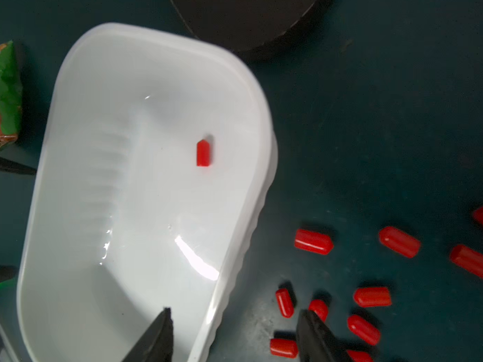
1. For the lone sleeve, what's the left/right correction for the gripper (m)? Return JSON. Use signs: + is left.
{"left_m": 0.021}
2. How far vertically does the lone sleeve sit from the gripper's forward line, in the gripper's own frame (m)? Return JSON. Positive means up.
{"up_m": 0.032}
3. How much farther forward along the tool axis is the lone sleeve than the fingertips (m)? Return JSON.
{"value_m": 0.120}
